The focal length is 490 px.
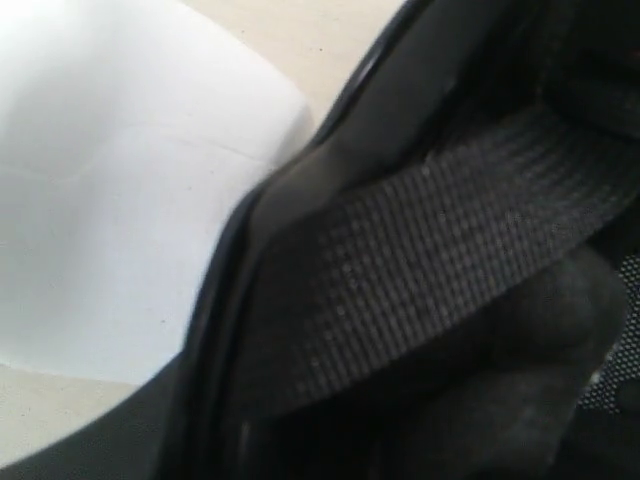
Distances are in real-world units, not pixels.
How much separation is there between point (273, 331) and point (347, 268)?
0.013 meters

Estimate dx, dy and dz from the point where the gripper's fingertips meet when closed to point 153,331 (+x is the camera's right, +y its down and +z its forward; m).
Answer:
(-0.066, 0.014, 0.079)

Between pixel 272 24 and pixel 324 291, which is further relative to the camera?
pixel 272 24

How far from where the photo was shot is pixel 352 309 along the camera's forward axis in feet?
0.212

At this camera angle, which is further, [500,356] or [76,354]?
[76,354]

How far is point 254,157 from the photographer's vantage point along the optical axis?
199 mm

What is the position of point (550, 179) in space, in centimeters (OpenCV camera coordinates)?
(3.1, -0.5, 6.6)

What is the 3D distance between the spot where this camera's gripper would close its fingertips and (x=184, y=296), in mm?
93

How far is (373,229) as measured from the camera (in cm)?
6.5

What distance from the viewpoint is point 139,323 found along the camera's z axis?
19.9cm

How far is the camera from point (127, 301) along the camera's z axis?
19.9cm

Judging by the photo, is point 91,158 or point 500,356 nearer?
point 500,356

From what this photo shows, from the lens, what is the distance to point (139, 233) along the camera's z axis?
0.199 m

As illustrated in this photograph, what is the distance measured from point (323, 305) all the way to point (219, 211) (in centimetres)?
13.8

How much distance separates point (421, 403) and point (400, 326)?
1.1 cm

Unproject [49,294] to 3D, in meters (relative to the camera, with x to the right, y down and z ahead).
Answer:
(-0.110, 0.031, 0.204)

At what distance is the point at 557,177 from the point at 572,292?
0.050ft

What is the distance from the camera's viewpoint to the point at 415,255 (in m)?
0.065

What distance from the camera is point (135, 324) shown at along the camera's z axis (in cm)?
19.9

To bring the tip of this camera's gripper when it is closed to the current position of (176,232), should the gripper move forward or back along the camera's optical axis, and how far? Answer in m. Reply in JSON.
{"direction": "forward", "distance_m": 0.077}

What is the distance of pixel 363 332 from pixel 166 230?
149 millimetres

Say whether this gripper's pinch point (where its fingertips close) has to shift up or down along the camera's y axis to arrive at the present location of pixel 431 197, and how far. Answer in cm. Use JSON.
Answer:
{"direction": "up", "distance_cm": 3.5}

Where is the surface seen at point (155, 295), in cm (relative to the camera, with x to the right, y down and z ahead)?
(-6.5, 3.1, 19.8)

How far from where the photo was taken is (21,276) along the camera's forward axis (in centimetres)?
20.6

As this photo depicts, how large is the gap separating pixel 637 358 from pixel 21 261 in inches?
9.01
